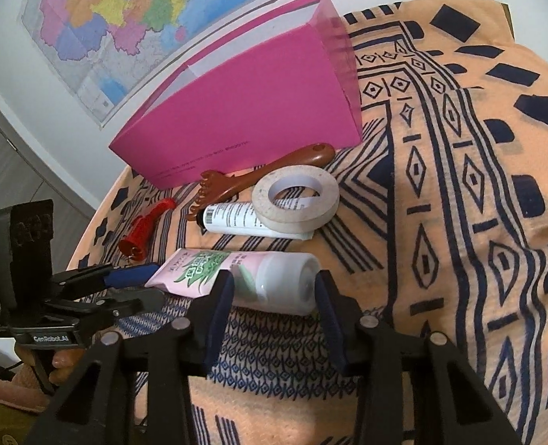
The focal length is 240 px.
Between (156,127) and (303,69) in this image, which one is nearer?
(303,69)

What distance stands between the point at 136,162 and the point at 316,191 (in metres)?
0.242

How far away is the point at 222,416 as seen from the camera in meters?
0.109

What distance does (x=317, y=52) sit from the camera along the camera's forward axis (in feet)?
0.404

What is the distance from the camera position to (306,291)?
0.116 meters

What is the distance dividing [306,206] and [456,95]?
0.538 ft

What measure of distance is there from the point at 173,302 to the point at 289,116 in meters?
0.178

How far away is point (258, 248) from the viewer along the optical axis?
6.86 inches

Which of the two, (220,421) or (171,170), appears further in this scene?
(171,170)

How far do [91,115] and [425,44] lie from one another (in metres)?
0.940

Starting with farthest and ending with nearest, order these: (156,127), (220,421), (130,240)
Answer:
(130,240) → (156,127) → (220,421)

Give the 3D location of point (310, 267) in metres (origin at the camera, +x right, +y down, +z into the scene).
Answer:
(0.018, 0.022, 0.119)

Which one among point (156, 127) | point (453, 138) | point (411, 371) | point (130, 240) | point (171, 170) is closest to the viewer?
point (411, 371)

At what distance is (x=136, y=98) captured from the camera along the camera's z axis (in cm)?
51.7

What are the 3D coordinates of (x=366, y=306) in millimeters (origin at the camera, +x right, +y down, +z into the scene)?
(47, 43, 113)

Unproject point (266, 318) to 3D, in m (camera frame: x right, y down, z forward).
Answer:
(-0.005, 0.057, 0.137)

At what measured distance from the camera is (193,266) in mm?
158

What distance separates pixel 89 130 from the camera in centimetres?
67.4

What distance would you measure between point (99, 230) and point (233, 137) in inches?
15.14

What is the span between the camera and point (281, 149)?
0.687ft

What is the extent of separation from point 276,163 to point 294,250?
0.083m

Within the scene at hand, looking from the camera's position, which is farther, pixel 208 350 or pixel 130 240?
pixel 130 240

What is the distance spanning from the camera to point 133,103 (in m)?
0.535
